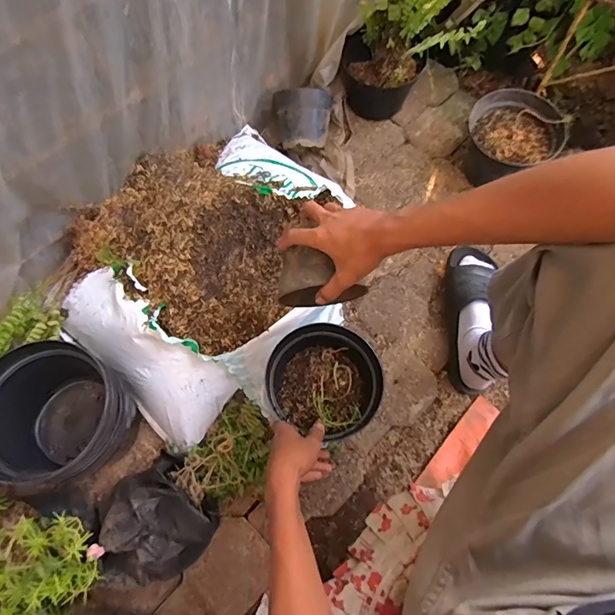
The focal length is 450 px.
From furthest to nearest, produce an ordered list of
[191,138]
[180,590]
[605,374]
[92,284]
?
[191,138]
[92,284]
[180,590]
[605,374]

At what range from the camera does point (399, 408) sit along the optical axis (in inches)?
30.22

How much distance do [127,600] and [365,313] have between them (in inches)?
23.00

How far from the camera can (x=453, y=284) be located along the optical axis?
804 mm

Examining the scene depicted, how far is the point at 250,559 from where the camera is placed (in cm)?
67.2

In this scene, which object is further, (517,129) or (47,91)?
(517,129)

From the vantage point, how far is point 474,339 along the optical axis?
719mm

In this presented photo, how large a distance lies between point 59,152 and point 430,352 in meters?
0.682

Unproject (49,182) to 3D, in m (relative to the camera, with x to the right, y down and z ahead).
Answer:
(-0.397, -0.193, 0.686)

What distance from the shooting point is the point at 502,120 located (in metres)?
0.863

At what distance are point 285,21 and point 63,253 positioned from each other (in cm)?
56.0

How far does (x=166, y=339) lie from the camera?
2.136 feet

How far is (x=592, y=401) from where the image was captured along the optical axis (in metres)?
0.364

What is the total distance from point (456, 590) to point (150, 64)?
2.562 ft

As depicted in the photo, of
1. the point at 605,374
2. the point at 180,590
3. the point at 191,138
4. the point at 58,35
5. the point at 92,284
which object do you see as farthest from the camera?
the point at 191,138

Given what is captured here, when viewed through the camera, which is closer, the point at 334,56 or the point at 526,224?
the point at 526,224

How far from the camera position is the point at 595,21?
0.869m

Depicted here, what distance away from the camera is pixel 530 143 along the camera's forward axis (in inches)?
33.26

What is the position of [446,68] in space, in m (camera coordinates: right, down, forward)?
(0.314, -0.541, 1.008)

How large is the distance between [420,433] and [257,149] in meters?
0.606

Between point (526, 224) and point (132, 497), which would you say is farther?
point (132, 497)

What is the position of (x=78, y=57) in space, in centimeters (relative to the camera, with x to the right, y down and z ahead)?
(-30.1, -32.9, 58.6)

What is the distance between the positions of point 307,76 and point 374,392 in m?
0.632
